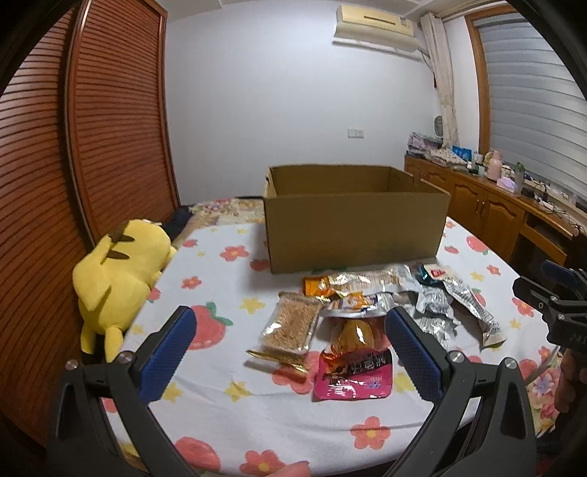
Compared to the spot at pixel (x=445, y=212), how much farther from the lens is the spot at pixel (x=347, y=149) in m? Digits only.
Answer: 1.74
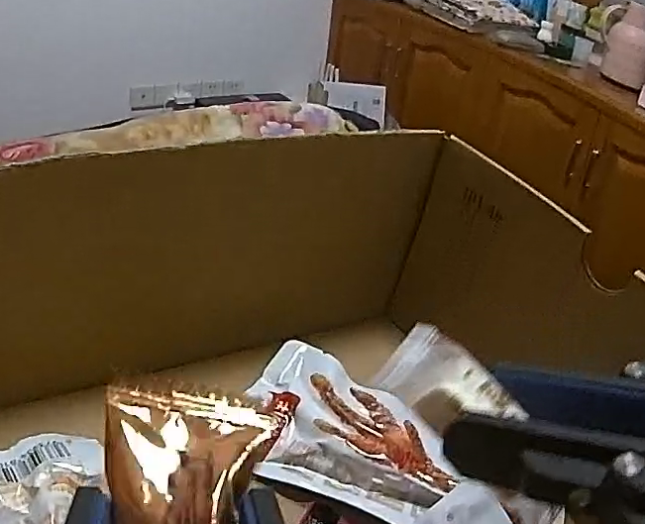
Compared to the spot at pixel (x=198, y=147), how much farther from the lens is the spot at pixel (x=453, y=34) in m? Digits only.
Answer: 1.44
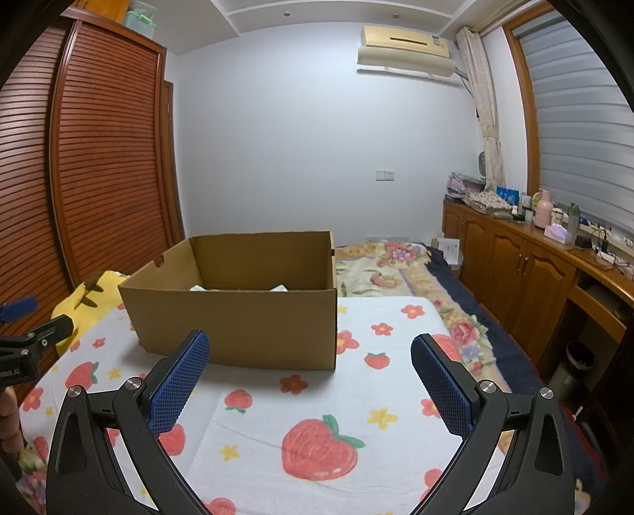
Compared to the spot at pixel (x=413, y=445), how much farther from the lens is the spot at pixel (x=445, y=96) in m? Digits only.
Answer: 1.43
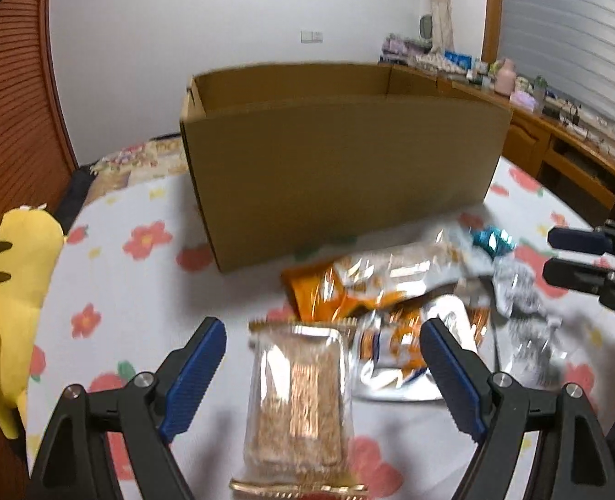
Compared to the spot at pixel (x=387, y=319), how much farther from the lens is the spot at pixel (x=399, y=212) in m? Digits only.
Answer: 0.07
